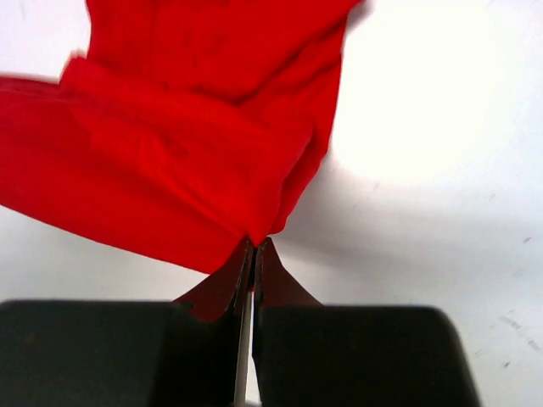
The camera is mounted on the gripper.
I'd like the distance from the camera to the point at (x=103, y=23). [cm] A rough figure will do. 31
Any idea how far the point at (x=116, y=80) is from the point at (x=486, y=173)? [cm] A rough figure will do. 32
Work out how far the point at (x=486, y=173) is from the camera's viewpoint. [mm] 244
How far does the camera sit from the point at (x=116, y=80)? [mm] 299
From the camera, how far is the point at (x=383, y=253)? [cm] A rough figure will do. 28
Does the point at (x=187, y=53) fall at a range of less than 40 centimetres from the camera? yes
